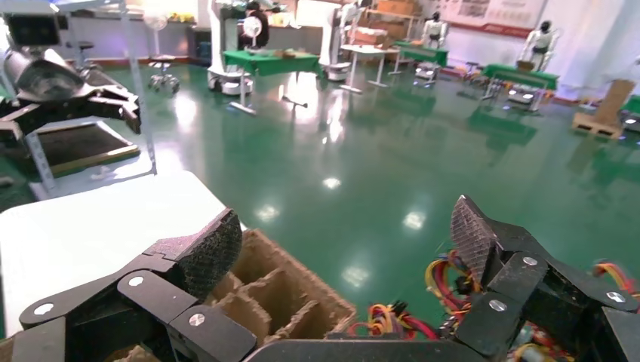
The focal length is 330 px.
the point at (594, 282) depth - 92 mm
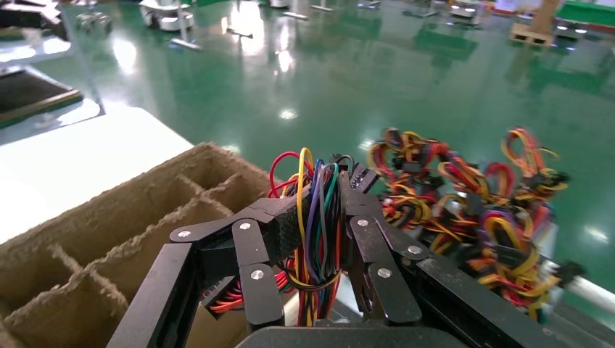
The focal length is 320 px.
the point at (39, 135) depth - 1089 mm
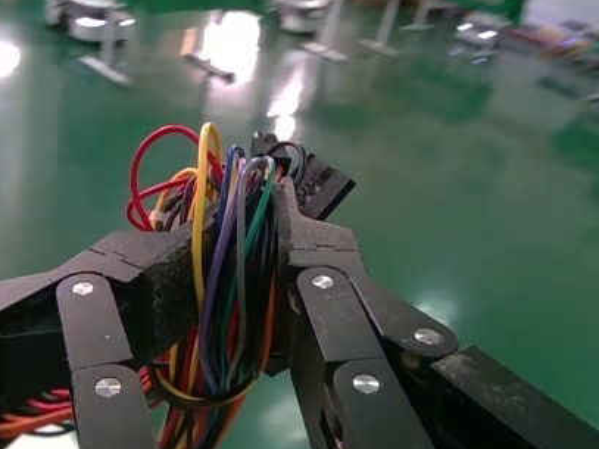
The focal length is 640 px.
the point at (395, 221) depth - 3113 mm
